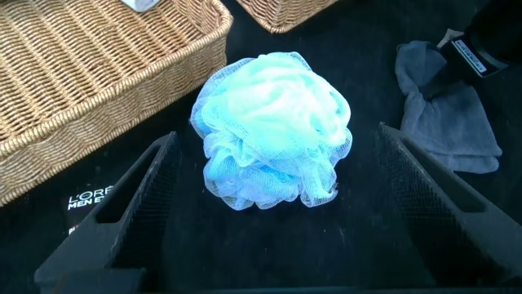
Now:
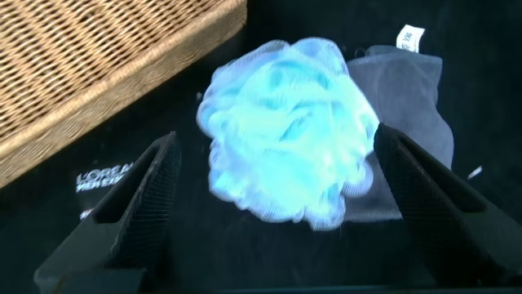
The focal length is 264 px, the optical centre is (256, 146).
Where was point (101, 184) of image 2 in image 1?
[94, 200]
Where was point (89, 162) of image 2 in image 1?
[82, 185]
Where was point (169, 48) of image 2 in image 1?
[167, 64]
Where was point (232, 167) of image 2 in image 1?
[226, 147]
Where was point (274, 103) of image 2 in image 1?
[256, 84]
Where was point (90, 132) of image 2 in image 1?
[86, 158]
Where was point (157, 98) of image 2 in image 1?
[152, 125]
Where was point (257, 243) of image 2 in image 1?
[258, 259]
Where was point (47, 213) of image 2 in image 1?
[27, 244]
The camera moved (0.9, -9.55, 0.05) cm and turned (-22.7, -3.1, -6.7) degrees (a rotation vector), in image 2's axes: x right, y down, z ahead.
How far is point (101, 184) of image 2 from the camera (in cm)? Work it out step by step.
In image 1: (94, 200)
Lens distortion: small
Corrected for the turn = (94, 200) rotated by (22.7, 3.1, 6.7) degrees = (112, 76)
Shift in y = 76 - 184 = -108 px
Pixels from centre = 76 - 146 = -70 px
Depth = (focal length * move down - pixels from centre * move ahead) / shift = (264 * (-9.55) - (-70) * 0.05) / (-108) = (-2521.2 - (-3.5)) / (-108) = -2517.7 / (-108) = 23.3 cm
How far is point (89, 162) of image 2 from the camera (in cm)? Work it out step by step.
In image 1: (82, 185)
Lens distortion: small
Corrected for the turn = (82, 185) rotated by (22.7, 3.1, 6.7) degrees = (99, 59)
Shift in y = 59 - 162 = -103 px
Pixels from centre = 59 - 146 = -87 px
Depth = (focal length * move down - pixels from centre * move ahead) / shift = (264 * (-9.55) - (-87) * 0.05) / (-103) = (-2521.2 - (-4.35)) / (-103) = -2516.85 / (-103) = 24.4 cm
